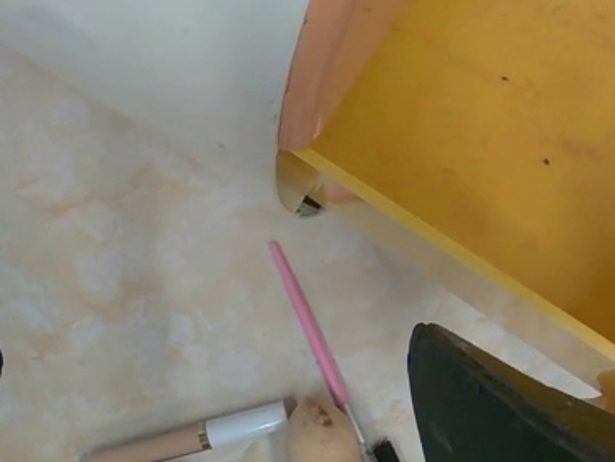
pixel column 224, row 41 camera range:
16.3 centimetres.
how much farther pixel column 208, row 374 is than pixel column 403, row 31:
7.9 centimetres.
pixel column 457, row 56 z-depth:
26.7 centimetres.
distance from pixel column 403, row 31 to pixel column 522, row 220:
8.0 centimetres.
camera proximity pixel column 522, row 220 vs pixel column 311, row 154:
Pixel column 311, row 154.
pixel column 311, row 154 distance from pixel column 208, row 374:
19.1 centimetres.
